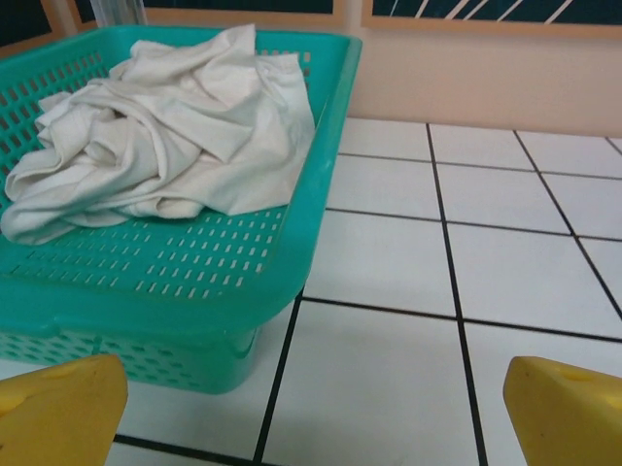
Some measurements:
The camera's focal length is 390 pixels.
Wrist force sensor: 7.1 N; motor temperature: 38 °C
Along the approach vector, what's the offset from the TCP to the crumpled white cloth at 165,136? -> Roughly 195 millimeters ahead of the tips.
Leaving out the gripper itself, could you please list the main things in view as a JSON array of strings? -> ["green plastic basket", "white cloth", "white tiled surface"]
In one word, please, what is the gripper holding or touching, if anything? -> Nothing
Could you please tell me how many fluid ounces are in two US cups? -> There are 16 US fluid ounces in two US cups.
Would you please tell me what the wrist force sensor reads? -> 7.1 N
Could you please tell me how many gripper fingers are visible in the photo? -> Two fingers
